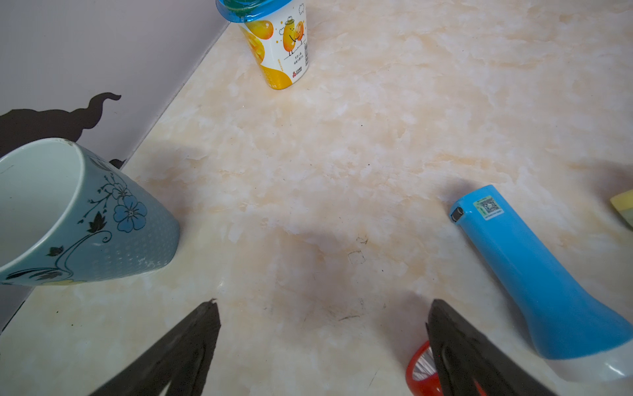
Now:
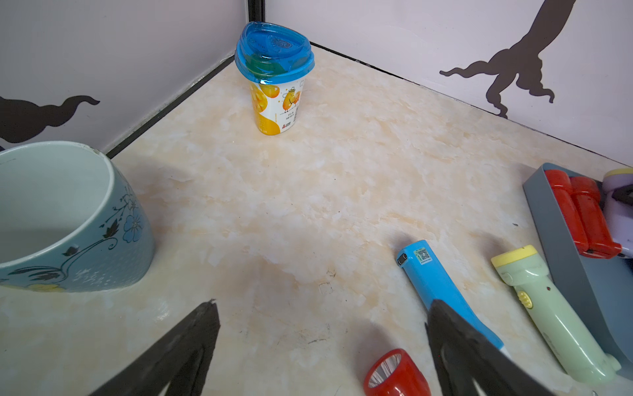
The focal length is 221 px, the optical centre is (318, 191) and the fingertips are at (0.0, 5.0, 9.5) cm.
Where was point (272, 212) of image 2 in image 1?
[289, 177]
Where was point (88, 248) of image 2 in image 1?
[75, 245]
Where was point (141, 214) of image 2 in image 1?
[140, 200]
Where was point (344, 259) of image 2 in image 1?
[378, 221]
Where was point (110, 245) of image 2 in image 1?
[103, 238]
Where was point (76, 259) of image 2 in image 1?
[68, 256]
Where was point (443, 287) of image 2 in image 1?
[521, 248]
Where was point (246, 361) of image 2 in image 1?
[273, 338]
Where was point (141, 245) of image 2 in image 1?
[152, 231]
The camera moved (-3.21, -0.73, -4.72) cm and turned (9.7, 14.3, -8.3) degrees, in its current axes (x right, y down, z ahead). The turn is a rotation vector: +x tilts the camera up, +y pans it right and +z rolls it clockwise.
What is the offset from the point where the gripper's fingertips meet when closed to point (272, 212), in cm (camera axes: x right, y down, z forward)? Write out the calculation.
In image 1: (289, 177)
Lens distortion: small
With the camera's turn undone = (289, 177) rotated by (-9.7, -14.3, 8.3) degrees = (229, 206)
Parallax in x = 229 − 272 = -43 px
Pixels from centre = 229 − 318 = -89 px
Depth = (focal length × move right − pixels from centre × move ahead) ÷ parallax = (221 × (-3.21) − (-89) × (-4.72)) ÷ (-43) = (-709.41 − 420.08) ÷ (-43) = -1129.49 ÷ (-43) = 26.3 cm
Right of the camera ≈ -5.5 cm
Down from the camera ≈ 2.3 cm
Offset = (right, down, depth) − fingertips = (-5.5, 2.3, 26.3) − (0.0, 5.0, 9.5) = (-5.5, -2.7, 16.8) cm
If I closed now, would that point be between the fingertips? no
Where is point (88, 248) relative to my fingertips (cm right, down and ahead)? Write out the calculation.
In image 1: (75, 245)
Lens distortion: small
With the camera's turn undone = (75, 245) rotated by (-9.7, -14.3, 8.3) degrees = (-135, 261)
Parallax in x = -135 − 88 = -223 px
Pixels from centre = -135 − 318 = -453 px
Depth = (focal length × move right − pixels from centre × move ahead) ÷ parallax = (221 × (-3.21) − (-453) × (-4.72)) ÷ (-223) = (-709.41 − 2138.16) ÷ (-223) = -2847.57 ÷ (-223) = 12.8 cm
Right of the camera ≈ -13.4 cm
Down from the camera ≈ 3.1 cm
Offset = (right, down, depth) − fingertips = (-13.4, 3.1, 12.8) − (0.0, 5.0, 9.5) = (-13.4, -1.9, 3.3) cm
If I closed now, would that point be between the fingertips? no
